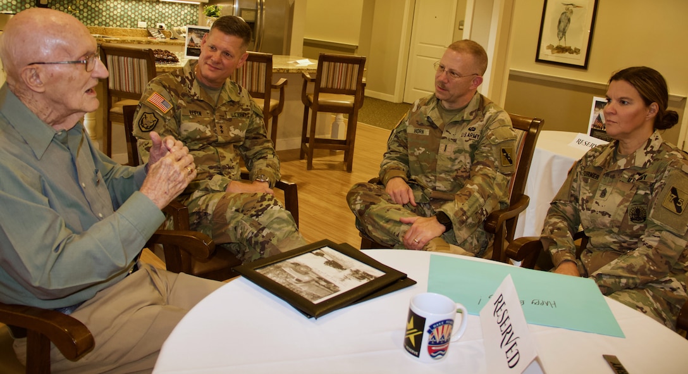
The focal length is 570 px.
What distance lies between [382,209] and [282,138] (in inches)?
134

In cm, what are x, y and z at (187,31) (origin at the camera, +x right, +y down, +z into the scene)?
(-117, -117, 429)

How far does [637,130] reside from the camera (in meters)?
2.02

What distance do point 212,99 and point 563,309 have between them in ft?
5.84

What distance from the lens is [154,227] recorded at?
4.78 feet

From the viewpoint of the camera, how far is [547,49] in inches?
271

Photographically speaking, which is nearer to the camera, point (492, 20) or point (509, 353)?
point (509, 353)

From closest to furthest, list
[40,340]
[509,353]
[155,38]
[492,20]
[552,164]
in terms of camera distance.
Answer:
1. [509,353]
2. [40,340]
3. [552,164]
4. [492,20]
5. [155,38]

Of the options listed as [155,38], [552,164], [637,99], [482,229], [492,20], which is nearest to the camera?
[637,99]

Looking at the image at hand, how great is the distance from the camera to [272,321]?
1.21m

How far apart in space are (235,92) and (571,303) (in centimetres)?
180

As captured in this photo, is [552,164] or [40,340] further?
[552,164]

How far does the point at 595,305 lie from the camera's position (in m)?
1.41

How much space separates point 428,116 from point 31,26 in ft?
5.45

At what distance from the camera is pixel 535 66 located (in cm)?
702

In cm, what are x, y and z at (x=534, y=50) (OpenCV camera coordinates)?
(233, -167, 700)

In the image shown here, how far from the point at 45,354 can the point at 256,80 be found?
11.4 ft

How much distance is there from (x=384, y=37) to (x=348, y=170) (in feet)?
15.5

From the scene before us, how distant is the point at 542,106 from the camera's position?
6.99 meters

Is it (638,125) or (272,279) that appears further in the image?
(638,125)

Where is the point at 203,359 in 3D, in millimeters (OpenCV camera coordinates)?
(-261, 322, 1066)

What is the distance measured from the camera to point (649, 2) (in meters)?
5.99

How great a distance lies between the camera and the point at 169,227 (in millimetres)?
2303
